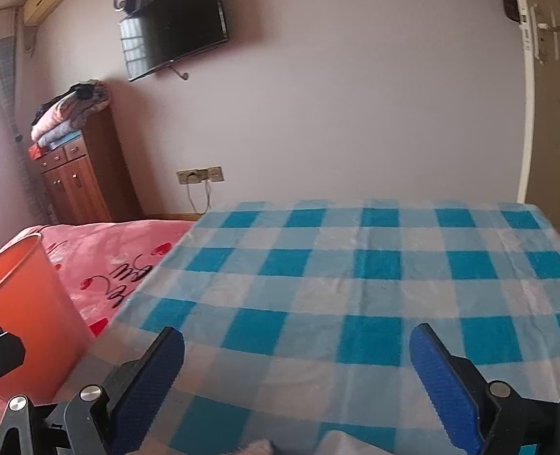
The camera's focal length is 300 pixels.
Query: Give me the range from the camera to pixel (230, 17).
Options: 2093 millimeters | 1247 millimeters
Result: 1247 millimeters
Query: Give me the range from the camera to pixel (321, 278).
Options: 1305 millimeters | 335 millimeters | 661 millimeters
Result: 335 millimeters
Query: Give me the range from the camera to pixel (412, 48).
Options: 1062 millimeters | 11177 millimeters | 2327 millimeters | 5100 millimeters
Result: 1062 millimeters
